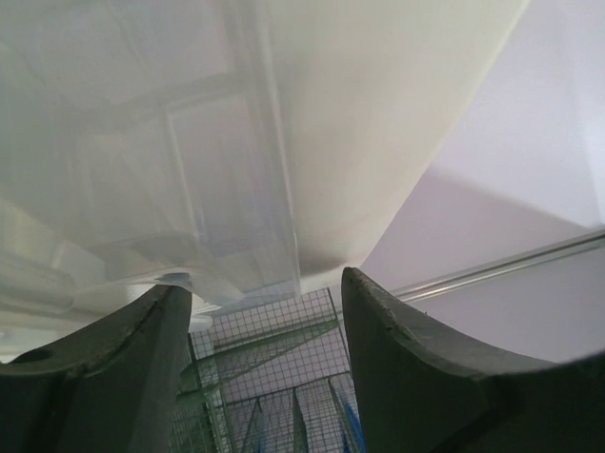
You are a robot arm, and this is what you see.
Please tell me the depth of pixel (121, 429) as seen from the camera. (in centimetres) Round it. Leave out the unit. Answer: 7
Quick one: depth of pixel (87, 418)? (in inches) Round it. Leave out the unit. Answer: 2
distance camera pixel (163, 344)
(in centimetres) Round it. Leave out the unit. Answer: 10
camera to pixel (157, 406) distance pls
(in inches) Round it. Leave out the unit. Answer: 4
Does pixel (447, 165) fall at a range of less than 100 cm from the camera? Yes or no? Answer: yes
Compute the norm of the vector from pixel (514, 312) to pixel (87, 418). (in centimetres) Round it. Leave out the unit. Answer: 100
